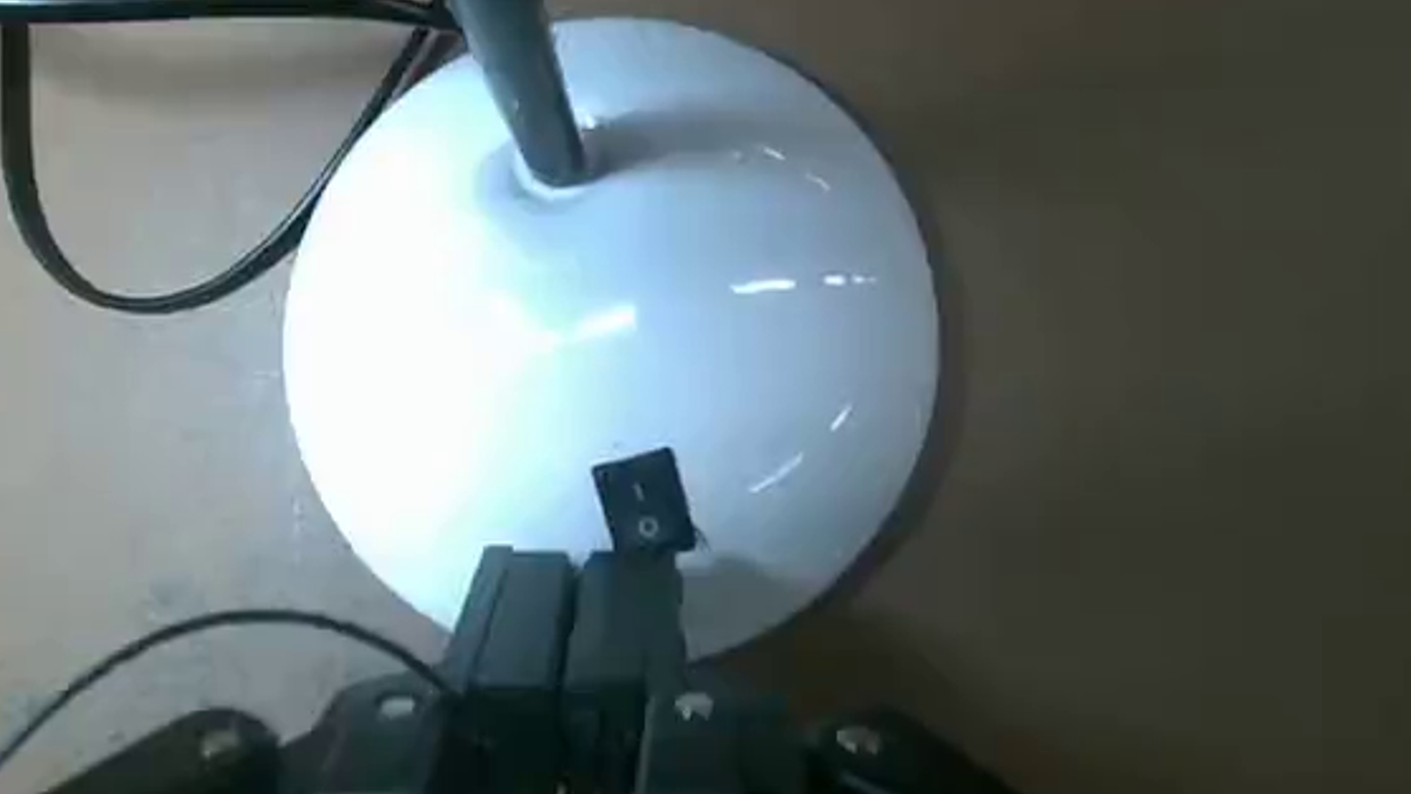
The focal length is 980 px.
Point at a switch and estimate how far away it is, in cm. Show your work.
Position in the image: (646, 501)
Endpoints: (606, 518), (684, 495)
Size in the image = sqrt((684 - 606)^2 + (518 - 495)^2) = 81 px
Actual size ≈ 1.5 cm
Depth = focal length * actual size / size in the image = 980 * 1.5 / 81 = 18.1 cm
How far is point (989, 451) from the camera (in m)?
0.21
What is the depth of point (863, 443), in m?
0.20
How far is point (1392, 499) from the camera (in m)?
0.20
